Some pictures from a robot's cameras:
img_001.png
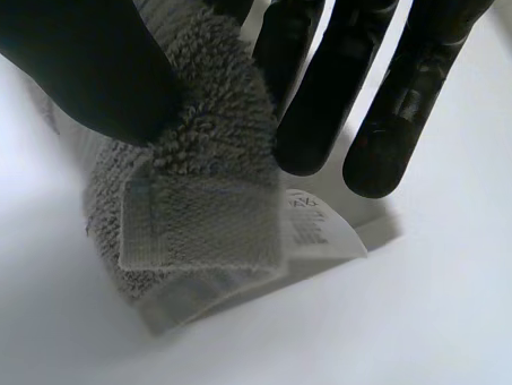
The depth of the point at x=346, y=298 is 15 inches.
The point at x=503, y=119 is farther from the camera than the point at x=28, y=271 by 12 inches.
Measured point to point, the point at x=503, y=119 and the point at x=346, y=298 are 15 inches apart.
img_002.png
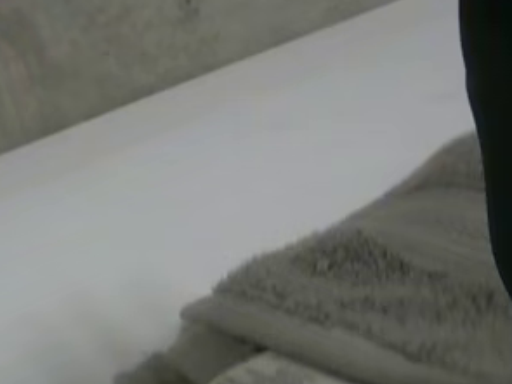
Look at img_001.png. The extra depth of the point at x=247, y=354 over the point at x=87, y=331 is 2 inches.
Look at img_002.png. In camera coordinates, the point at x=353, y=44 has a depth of 28 inches.
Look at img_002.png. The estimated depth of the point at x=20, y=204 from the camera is 20 inches.
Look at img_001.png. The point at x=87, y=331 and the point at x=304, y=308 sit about 7 inches from each other.
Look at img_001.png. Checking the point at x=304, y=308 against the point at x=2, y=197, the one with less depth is the point at x=2, y=197.
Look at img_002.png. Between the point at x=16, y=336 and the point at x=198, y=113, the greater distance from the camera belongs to the point at x=198, y=113.
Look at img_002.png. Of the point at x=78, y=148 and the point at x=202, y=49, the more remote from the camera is the point at x=202, y=49.
